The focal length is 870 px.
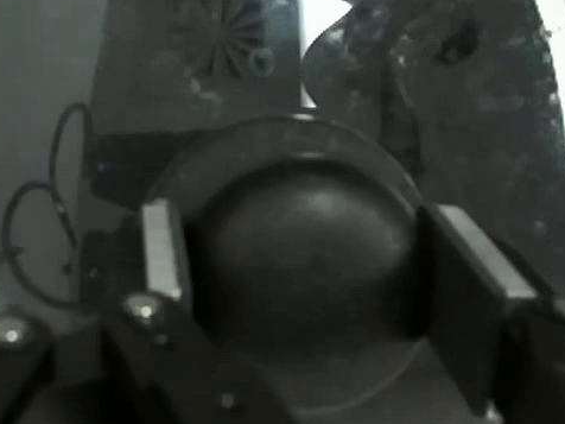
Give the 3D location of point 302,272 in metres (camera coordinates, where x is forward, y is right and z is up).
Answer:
(0.162, 0.003, -0.011)

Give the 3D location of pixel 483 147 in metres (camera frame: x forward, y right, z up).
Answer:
(0.221, 0.048, 0.016)

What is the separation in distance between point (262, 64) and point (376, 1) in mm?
31

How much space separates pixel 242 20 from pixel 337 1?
0.023 m

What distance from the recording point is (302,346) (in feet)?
0.536

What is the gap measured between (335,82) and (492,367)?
9.1cm

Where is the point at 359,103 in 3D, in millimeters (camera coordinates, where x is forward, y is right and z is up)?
(215, 18, 26)

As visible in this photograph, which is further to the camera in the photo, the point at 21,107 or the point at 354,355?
the point at 21,107

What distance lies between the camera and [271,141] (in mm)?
174

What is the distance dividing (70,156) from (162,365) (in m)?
0.107

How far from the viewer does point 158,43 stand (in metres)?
0.207

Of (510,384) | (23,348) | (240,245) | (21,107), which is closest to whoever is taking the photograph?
(23,348)

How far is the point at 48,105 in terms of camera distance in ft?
0.671

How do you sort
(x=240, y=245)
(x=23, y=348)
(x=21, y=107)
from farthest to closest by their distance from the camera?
(x=21, y=107), (x=240, y=245), (x=23, y=348)

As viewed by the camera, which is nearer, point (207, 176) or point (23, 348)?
point (23, 348)

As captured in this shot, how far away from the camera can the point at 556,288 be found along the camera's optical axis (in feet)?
0.736

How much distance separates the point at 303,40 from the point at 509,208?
64mm

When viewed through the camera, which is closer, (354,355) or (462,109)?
(354,355)

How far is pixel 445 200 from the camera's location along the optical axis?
21.9cm

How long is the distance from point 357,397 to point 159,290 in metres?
0.053

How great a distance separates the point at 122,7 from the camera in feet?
0.673

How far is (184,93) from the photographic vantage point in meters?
0.209

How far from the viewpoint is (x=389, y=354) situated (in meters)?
0.168
